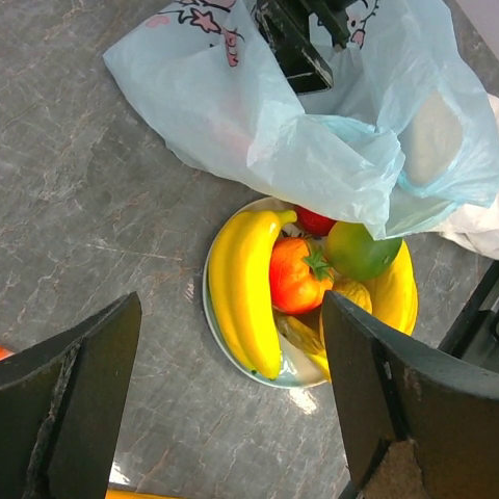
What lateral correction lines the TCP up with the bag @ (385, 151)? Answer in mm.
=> That's 125 mm to the right.
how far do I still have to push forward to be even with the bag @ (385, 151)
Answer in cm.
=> 19.4 cm forward.
